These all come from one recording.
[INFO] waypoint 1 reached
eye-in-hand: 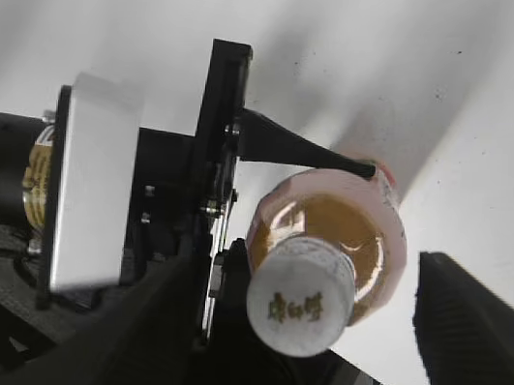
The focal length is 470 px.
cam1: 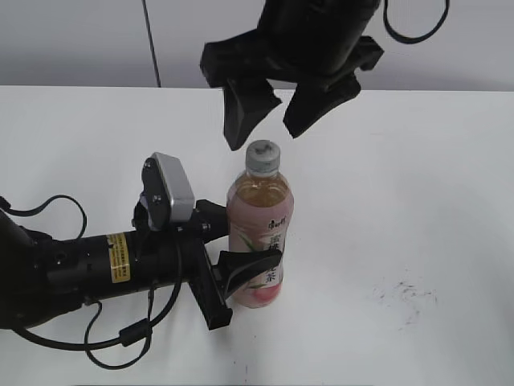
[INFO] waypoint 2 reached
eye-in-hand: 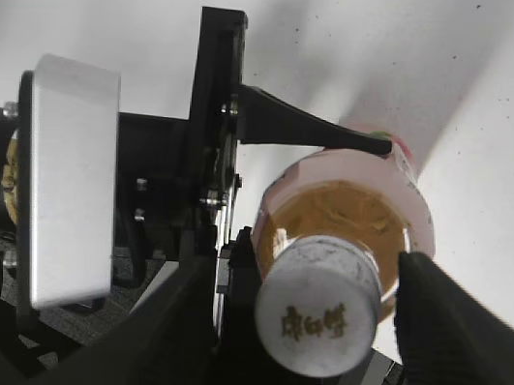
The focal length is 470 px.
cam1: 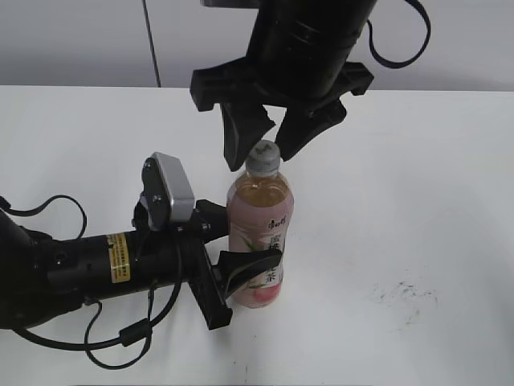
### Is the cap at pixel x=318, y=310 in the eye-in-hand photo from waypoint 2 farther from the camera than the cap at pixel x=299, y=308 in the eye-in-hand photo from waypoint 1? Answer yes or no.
No.

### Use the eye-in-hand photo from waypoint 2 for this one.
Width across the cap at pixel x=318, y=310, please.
Approximately 2.8 centimeters.

